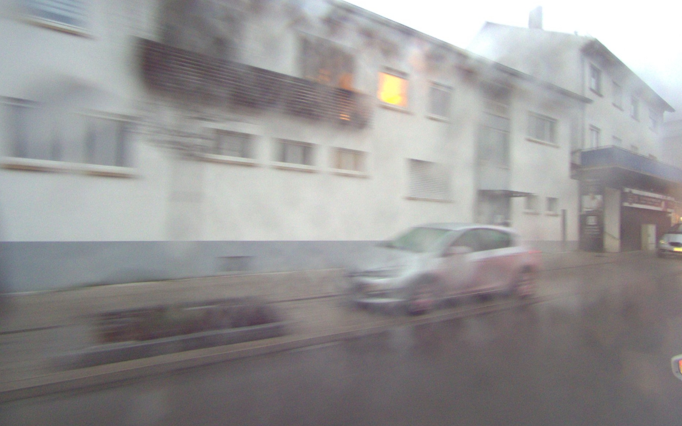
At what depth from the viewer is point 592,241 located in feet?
55.0

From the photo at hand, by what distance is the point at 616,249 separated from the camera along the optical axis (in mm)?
18045

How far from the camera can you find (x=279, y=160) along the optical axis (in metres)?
12.0

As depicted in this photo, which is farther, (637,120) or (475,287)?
(637,120)

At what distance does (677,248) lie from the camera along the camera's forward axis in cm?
1504

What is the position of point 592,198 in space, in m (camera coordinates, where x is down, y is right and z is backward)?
(-0.66, 12.04, -17.15)

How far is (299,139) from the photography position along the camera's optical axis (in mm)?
10026

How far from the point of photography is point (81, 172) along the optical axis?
7473mm

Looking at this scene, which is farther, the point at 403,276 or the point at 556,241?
the point at 556,241

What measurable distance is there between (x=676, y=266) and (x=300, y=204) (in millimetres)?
16217

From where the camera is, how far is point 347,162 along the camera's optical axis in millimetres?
11045

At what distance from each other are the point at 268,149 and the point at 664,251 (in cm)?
1710

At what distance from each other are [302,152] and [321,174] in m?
1.05

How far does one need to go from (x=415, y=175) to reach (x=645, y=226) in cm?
1569

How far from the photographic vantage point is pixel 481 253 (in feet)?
22.0

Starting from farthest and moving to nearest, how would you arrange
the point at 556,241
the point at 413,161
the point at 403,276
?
the point at 556,241 → the point at 413,161 → the point at 403,276

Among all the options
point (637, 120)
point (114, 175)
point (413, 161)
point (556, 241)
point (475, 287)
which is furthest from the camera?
point (637, 120)

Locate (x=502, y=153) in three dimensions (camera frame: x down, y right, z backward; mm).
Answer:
(-2413, 6841, -15226)

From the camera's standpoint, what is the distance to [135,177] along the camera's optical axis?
313 inches

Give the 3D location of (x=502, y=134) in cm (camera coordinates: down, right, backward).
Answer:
(-318, 683, -1523)

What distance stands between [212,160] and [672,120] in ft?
189

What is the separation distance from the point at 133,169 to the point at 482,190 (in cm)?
1187
